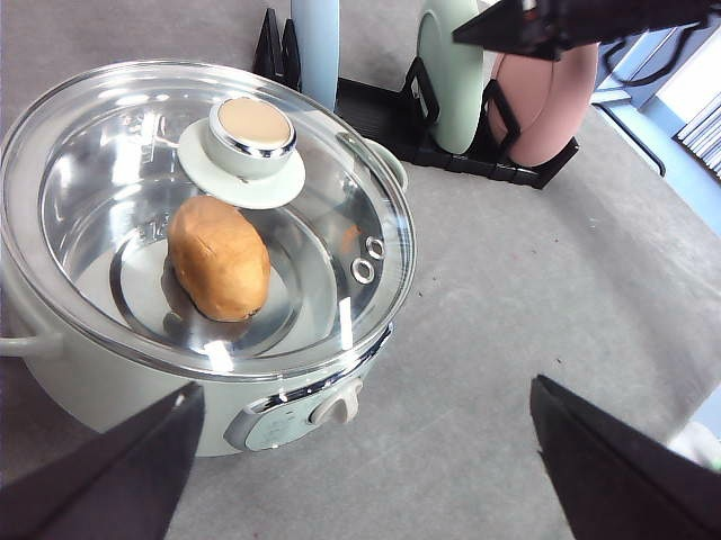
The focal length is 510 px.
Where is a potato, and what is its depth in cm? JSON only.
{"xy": [216, 250], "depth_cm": 33.1}
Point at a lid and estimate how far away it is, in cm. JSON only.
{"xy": [96, 182], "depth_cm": 33.9}
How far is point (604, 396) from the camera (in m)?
0.540
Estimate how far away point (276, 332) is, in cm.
39.7
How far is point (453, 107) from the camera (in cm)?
57.7
